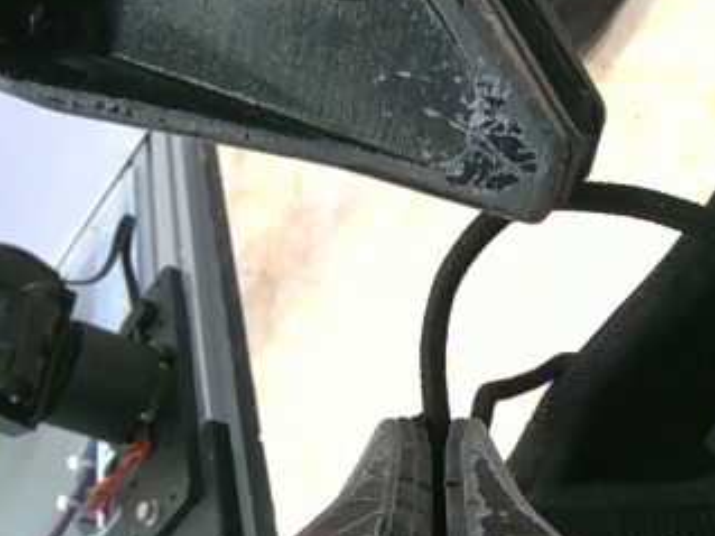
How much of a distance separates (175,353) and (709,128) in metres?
0.369

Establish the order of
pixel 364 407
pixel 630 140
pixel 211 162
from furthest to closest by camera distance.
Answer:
1. pixel 211 162
2. pixel 364 407
3. pixel 630 140

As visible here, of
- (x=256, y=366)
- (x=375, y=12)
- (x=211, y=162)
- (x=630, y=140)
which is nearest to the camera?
(x=375, y=12)

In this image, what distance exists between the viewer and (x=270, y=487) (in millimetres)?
471

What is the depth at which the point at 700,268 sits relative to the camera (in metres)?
0.191

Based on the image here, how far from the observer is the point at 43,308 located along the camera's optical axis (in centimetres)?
53.6

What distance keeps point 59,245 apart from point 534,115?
2.713 feet

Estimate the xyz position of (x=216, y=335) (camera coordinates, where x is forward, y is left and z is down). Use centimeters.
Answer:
(58.3, 8.1, 4.0)

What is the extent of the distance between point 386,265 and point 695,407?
10.28 inches

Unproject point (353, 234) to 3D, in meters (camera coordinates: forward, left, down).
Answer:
(0.498, 0.001, -0.017)

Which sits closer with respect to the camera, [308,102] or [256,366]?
[308,102]

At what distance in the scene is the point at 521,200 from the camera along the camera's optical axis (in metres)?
0.125

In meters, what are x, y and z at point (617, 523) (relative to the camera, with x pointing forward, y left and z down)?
(0.165, -0.046, 0.045)

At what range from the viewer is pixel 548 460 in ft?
0.605

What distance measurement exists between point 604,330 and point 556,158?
0.089m

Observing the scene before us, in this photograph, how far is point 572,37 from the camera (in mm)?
385

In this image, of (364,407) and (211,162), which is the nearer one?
(364,407)

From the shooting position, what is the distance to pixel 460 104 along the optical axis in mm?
123

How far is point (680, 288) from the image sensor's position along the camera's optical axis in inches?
7.61

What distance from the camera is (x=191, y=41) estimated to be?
0.137 metres

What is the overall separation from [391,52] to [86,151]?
2.495ft

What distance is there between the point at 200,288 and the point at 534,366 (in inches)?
12.52
